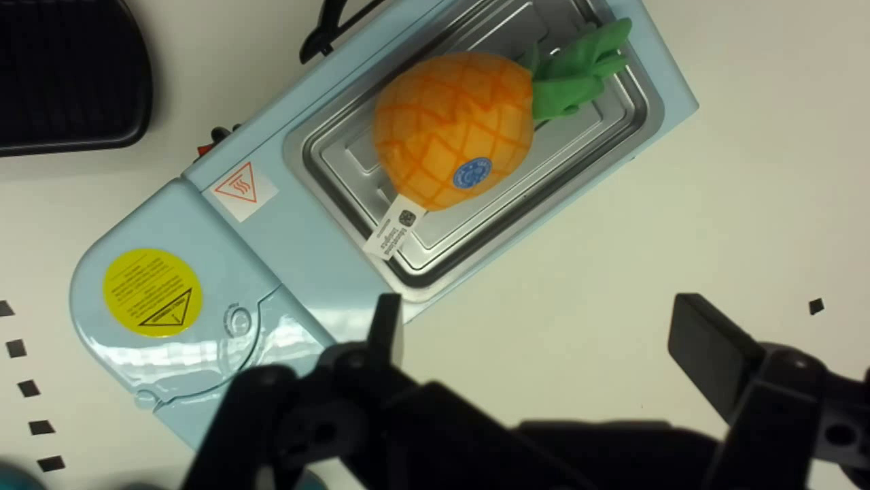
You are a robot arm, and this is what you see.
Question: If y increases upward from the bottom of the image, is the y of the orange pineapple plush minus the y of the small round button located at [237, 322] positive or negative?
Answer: positive

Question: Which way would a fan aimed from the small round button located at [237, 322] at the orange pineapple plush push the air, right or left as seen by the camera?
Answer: right

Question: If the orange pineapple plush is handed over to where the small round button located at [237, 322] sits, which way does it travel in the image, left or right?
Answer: left

